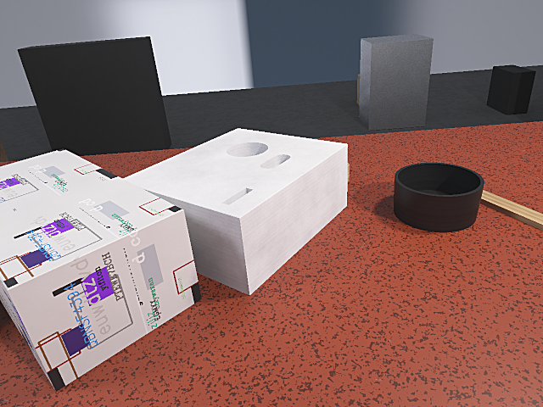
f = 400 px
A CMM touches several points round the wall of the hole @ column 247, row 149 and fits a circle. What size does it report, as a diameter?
0.047 metres
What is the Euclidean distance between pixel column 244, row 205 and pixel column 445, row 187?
0.264 metres
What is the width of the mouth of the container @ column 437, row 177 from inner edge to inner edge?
0.081 metres
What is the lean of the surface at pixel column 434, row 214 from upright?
2 degrees
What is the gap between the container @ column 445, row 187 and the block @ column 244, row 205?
0.051 metres
